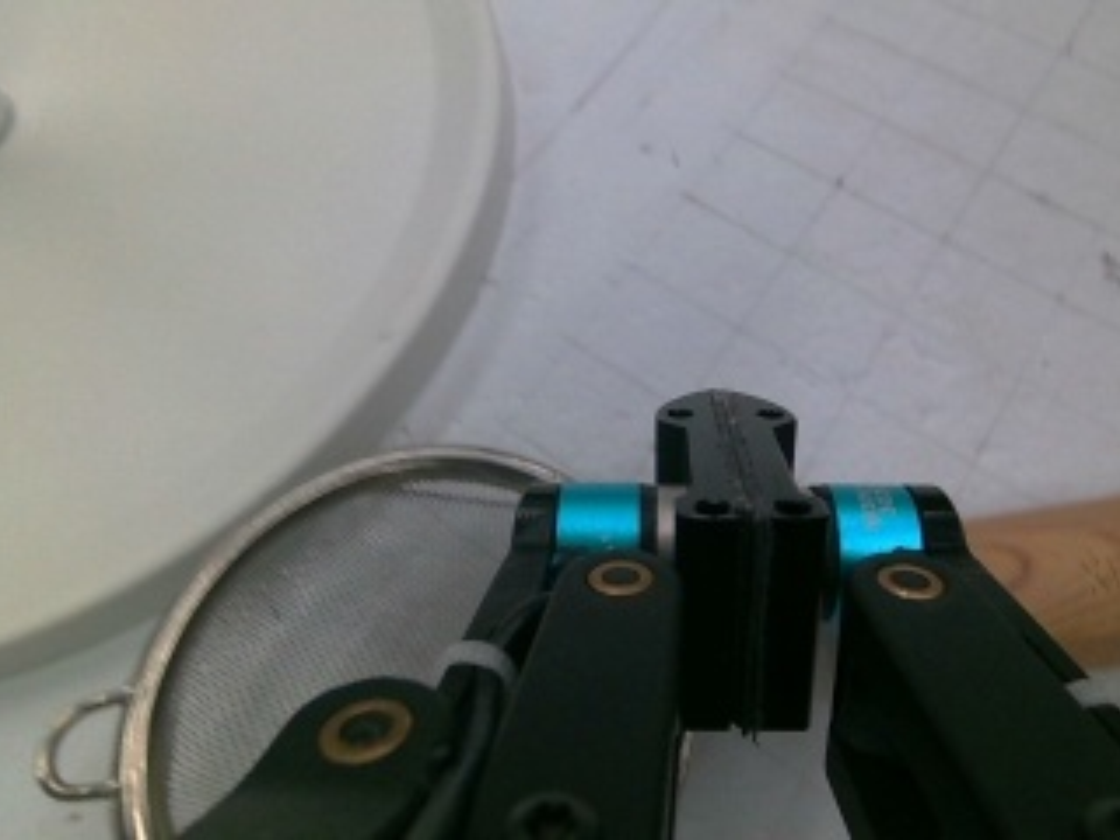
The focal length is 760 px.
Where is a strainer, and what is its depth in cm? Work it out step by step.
Location: (330, 596)
Endpoints: (43, 779), (555, 469)
Span in pixels = sqrt((555 - 43)**2 + (779 - 469)**2) = 599 px
Physical span ~ 9.0 cm
Distance from the camera = focal length * physical span / span in pixels = 760 * 9.0 / 599 = 11.4 cm
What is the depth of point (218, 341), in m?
0.130
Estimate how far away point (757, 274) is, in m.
0.145
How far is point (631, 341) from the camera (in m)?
0.141
